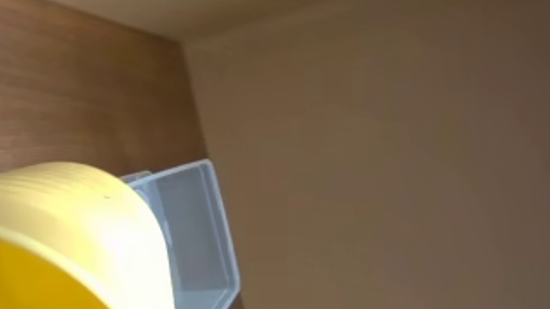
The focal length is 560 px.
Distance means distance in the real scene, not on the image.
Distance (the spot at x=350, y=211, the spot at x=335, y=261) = 3.7 in
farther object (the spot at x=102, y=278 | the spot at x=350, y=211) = the spot at x=350, y=211
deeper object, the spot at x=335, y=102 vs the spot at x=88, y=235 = the spot at x=335, y=102
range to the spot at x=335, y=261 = 40.4 in
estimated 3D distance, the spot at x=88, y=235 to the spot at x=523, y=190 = 38.1 in
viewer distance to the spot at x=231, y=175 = 41.3 in
